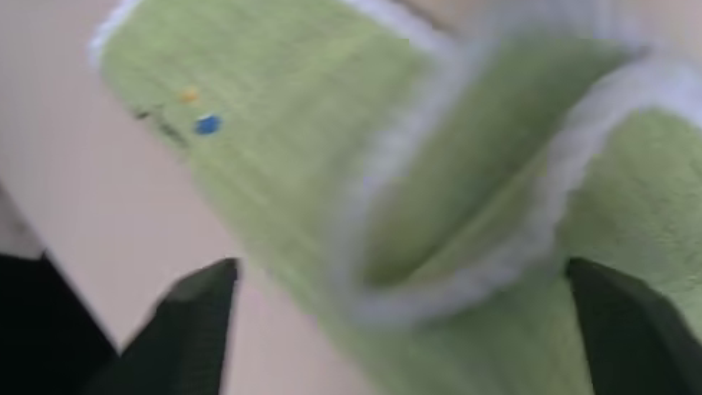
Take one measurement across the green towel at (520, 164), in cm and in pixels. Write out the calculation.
True size ≈ 15.6 cm
Endpoints: (333, 339), (651, 44)
Size in pixels = √((651 - 333)² + (339 - 44)²) = 434 px
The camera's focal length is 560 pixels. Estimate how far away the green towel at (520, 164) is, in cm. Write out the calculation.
Distance = focal length × true size / size in pixels = 560 × 15.6 / 434 = 20.1 cm
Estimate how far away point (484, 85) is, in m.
0.199
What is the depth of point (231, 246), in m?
0.274
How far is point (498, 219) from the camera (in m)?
0.192
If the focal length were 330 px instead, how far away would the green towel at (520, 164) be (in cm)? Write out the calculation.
Distance = focal length × true size / size in pixels = 330 × 15.6 / 434 = 11.9 cm
